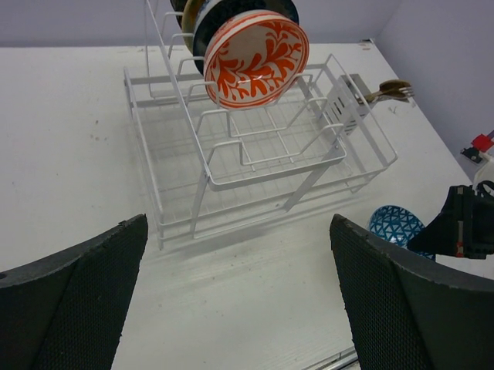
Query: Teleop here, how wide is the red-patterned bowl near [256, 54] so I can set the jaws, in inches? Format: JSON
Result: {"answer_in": 4.3}
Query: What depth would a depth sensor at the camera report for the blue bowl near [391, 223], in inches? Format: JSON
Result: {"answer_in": 19.0}
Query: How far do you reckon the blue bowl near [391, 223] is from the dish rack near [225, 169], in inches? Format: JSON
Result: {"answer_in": 11.9}
